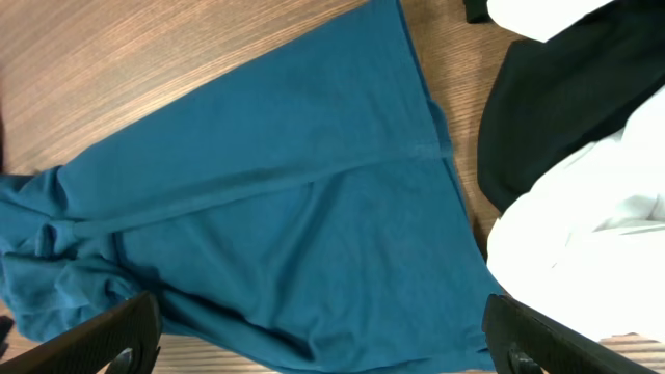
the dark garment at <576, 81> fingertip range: 227 mm
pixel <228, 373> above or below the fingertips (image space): below
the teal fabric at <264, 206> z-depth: 360 mm
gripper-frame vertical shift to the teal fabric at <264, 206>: down 98 mm
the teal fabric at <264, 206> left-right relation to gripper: left
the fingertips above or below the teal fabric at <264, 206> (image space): below
